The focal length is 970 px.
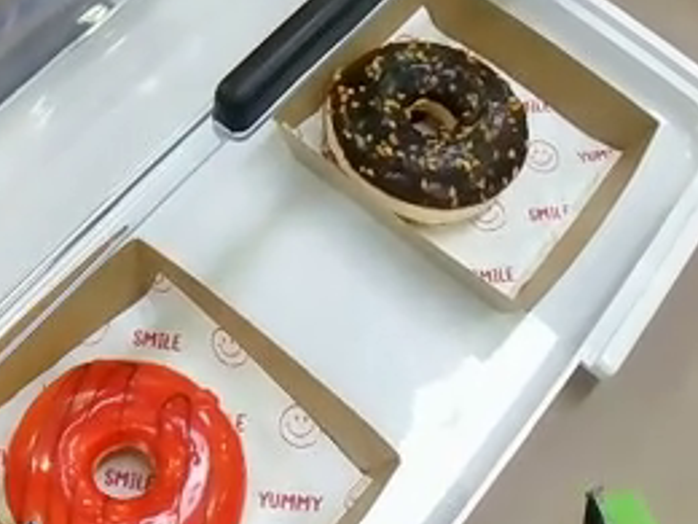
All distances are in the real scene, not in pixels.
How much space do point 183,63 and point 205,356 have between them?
18.1cm

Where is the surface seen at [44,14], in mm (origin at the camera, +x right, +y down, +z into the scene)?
(-90, -74, 273)

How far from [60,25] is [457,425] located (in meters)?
0.236

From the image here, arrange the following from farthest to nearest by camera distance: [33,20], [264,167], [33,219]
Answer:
[264,167] → [33,20] → [33,219]

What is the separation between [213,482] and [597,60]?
29.2cm

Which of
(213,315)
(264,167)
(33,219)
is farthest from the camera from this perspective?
(264,167)

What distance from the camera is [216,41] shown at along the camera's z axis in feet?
0.843

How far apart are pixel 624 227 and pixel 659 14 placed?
0.511 ft

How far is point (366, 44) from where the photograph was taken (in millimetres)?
464

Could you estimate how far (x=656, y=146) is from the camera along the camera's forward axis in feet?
1.556

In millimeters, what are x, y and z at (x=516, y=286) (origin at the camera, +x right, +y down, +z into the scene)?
(77, 11, 442)

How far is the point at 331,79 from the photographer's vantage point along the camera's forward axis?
1.469 feet

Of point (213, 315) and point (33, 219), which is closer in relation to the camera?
point (33, 219)

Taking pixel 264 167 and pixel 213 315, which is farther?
pixel 264 167

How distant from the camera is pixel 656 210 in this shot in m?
0.457

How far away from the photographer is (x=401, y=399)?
0.413m

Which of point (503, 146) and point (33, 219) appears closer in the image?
point (33, 219)

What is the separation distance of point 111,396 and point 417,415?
130 mm

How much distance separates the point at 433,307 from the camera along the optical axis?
0.433 meters

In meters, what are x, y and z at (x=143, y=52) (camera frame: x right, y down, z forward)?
(-0.056, -0.058, 0.259)

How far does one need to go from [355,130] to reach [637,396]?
179 mm

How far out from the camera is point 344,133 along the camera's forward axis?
1.409 ft

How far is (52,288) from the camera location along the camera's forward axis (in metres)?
0.226
